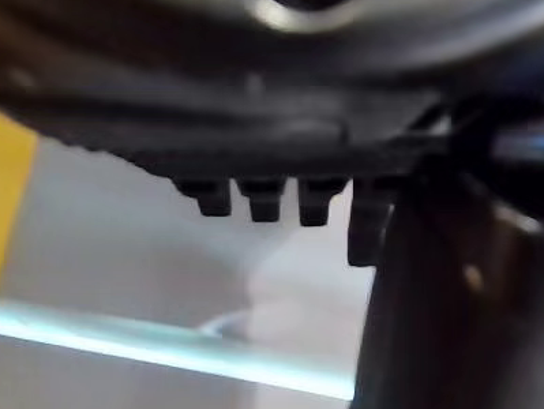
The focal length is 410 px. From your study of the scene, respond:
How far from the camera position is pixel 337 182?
111mm

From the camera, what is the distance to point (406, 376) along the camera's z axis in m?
0.058

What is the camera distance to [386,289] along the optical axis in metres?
0.066

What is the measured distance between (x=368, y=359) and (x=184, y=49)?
0.055 metres

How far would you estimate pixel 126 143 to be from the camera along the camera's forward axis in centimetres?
6.2

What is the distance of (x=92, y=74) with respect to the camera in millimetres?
52

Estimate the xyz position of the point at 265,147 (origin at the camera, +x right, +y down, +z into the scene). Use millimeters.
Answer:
(-1, -8, 62)

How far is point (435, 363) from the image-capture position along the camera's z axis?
0.054m

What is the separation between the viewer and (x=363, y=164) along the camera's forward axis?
0.069 metres

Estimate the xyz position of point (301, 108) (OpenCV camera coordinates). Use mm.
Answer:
(4, -12, 55)

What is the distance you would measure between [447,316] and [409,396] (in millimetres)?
15

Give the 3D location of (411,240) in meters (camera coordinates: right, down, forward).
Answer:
(0.022, 0.006, 0.062)

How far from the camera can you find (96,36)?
49mm

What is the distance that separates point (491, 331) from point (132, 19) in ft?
0.181

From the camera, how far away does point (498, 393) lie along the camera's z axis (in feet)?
0.154

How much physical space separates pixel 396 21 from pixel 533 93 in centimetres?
2.0

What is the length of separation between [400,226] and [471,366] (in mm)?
24

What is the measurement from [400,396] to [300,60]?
0.050m
